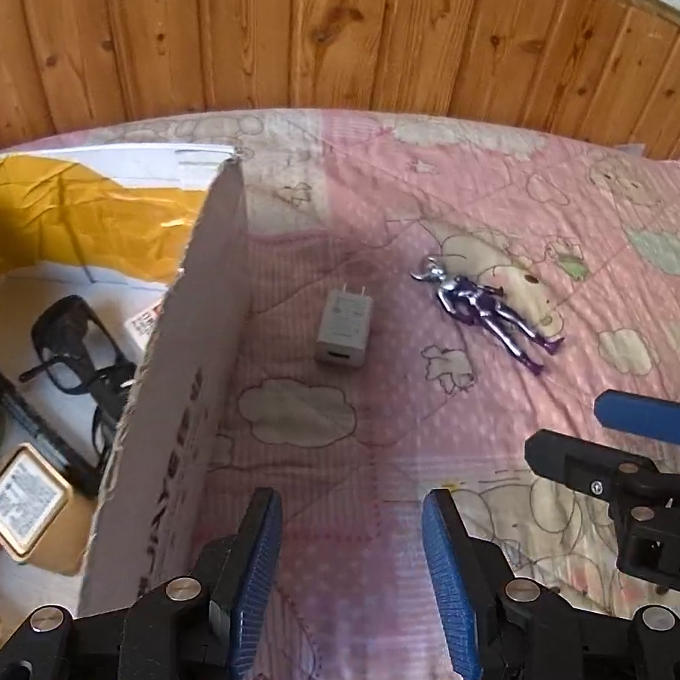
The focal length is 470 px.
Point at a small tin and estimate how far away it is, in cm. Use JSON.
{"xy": [23, 503], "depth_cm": 17.4}
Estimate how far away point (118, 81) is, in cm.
36.8
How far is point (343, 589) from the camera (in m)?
0.220
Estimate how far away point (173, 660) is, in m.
0.058
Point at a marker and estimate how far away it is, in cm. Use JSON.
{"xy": [30, 416], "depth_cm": 23.3}
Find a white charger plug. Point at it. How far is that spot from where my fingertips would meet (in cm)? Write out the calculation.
Where the fingertips would meet: at (347, 502), depth ≈ 13.1 cm
White charger plug: at (343, 327), depth ≈ 27.7 cm
Forward = object depth - fingertip depth = 27.7 - 13.1 = 14.6 cm
Right of the fingertips ≈ -0.2 cm
Down from the fingertips ≈ -6.6 cm
Total distance = sqrt(forward^2 + right^2 + down^2) = sqrt(14.6^2 + (-0.2)^2 + (-6.6)^2) = 16.0 cm
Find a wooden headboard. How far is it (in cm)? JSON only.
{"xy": [324, 23], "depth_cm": 35.7}
